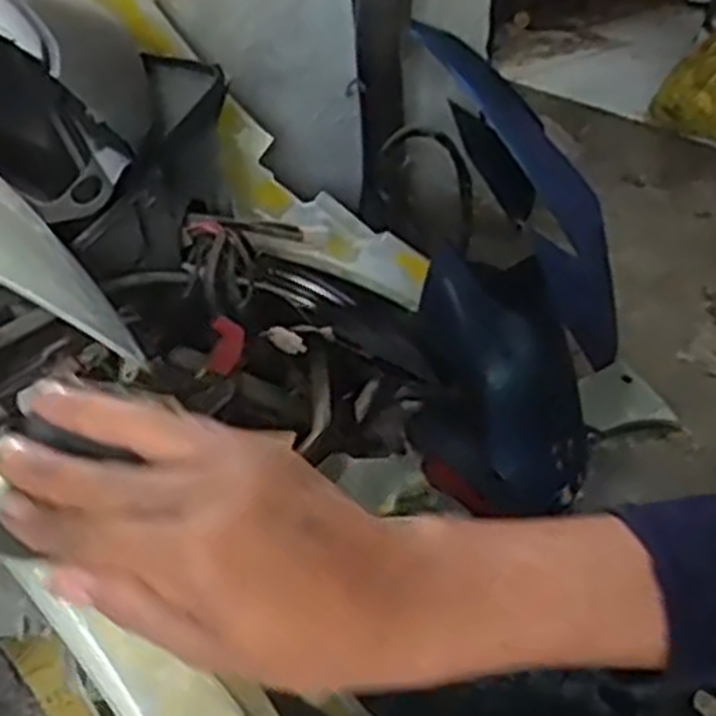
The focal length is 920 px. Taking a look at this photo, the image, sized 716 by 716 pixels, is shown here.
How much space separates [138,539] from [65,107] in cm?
44.4

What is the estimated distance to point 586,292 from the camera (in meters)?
1.125

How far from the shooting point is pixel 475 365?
1.007 metres

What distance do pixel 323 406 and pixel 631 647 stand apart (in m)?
0.598

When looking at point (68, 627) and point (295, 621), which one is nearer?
point (295, 621)

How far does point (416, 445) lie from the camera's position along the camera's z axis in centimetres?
103.0

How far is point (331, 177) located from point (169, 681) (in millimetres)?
1032

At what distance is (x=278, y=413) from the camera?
1099mm

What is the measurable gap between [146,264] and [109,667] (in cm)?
44.5

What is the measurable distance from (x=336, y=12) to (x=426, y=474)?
0.567 metres

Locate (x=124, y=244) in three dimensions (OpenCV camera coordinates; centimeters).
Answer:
(-17.2, -8.3, 67.2)

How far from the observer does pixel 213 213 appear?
80.4 cm

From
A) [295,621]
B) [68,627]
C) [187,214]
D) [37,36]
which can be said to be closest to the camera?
[295,621]

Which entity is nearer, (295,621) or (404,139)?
(295,621)

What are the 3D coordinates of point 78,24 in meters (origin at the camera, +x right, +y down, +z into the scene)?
(-0.217, -0.259, 0.713)

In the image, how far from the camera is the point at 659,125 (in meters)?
1.645

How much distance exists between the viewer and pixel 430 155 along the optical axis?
3.747ft

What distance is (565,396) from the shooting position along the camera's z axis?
1011 mm

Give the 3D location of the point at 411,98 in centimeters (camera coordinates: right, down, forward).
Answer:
(7.9, -38.3, 136.4)

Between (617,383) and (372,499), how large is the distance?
37.1cm

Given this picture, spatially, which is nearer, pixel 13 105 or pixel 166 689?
pixel 166 689

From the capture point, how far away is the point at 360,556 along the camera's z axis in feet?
1.011

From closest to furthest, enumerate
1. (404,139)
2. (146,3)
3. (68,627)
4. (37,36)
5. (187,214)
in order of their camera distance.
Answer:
(68,627), (37,36), (187,214), (146,3), (404,139)
